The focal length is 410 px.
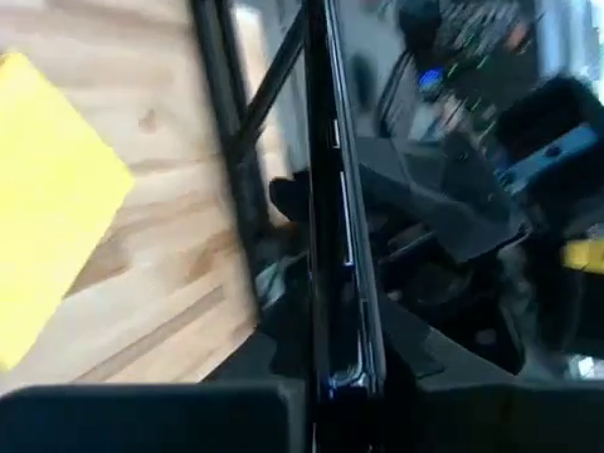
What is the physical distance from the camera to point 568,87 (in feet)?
0.58

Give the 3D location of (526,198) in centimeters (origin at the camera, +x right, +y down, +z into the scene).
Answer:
(10.1, -1.3, 18.4)

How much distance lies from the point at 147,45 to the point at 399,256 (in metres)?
0.40

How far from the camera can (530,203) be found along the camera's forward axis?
18.4 cm

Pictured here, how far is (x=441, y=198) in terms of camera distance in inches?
6.81

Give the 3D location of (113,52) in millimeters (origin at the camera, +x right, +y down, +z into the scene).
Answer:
(-194, -179, 414)

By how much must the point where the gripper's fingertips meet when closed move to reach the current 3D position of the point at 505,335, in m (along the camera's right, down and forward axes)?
(0.087, 0.032, 0.082)

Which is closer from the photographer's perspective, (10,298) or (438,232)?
(438,232)

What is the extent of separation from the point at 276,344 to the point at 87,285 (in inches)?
14.07

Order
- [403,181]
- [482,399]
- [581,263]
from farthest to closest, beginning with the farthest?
[581,263] → [403,181] → [482,399]

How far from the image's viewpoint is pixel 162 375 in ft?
1.44

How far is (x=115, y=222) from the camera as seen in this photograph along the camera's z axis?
401mm

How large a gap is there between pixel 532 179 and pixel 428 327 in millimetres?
139

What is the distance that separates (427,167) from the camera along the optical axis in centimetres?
18.2

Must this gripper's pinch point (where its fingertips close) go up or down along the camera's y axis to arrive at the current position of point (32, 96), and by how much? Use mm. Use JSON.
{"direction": "up", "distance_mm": 129}

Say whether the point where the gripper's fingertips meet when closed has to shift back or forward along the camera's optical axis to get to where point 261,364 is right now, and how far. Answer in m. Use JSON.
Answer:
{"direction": "back", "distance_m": 0.048}

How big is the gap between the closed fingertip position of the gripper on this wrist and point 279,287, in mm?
533

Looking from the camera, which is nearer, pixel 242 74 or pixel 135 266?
pixel 135 266

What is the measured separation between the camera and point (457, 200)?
177 mm

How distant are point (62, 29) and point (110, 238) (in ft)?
0.64

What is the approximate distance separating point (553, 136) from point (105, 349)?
0.39 m

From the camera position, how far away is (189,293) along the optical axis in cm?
48.6

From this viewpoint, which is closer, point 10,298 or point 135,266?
point 10,298

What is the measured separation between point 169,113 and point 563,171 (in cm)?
42.0

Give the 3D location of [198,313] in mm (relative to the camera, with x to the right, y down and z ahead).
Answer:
(-127, 107, 498)

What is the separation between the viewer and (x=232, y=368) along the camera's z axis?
61 mm

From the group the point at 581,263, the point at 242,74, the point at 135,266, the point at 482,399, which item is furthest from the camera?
the point at 242,74
